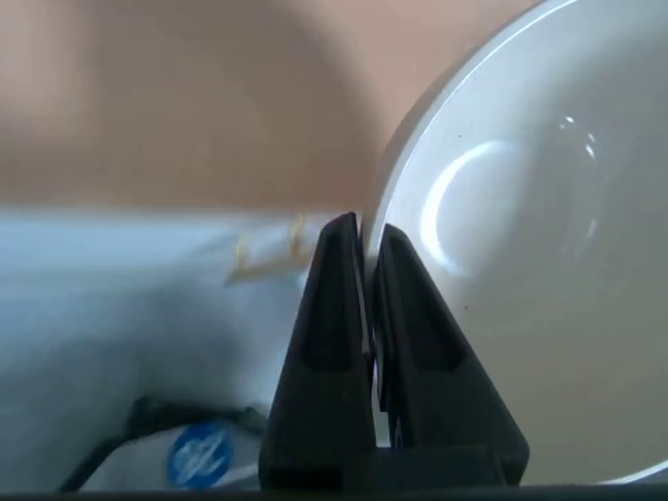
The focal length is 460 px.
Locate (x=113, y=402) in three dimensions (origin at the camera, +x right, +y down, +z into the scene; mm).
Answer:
(-384, 265, 782)

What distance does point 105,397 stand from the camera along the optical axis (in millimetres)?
775

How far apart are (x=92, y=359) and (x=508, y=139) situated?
2.625 ft

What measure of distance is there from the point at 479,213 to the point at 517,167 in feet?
0.072

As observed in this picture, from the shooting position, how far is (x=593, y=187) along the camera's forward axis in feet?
0.577

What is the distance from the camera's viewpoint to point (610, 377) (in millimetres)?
173

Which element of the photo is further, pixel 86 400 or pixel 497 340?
pixel 86 400

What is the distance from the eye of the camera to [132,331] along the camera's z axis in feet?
2.654

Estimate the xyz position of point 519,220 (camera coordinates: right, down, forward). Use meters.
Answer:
(0.072, -0.012, 0.178)

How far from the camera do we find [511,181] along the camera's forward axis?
172 millimetres

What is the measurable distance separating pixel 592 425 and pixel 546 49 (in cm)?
12.9

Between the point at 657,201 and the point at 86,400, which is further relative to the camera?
the point at 86,400

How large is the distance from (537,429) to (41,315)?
2.565 feet

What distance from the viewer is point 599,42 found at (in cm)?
13.9

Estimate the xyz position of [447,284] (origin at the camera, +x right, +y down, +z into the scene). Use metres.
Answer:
(0.042, 0.013, 0.171)

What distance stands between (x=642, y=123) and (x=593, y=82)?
27 mm

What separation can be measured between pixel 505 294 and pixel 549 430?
0.051 metres

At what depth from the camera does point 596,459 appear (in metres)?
0.155

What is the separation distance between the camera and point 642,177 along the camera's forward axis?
172 mm

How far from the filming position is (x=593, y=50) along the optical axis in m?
0.141

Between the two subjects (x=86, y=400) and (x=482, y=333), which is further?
(x=86, y=400)
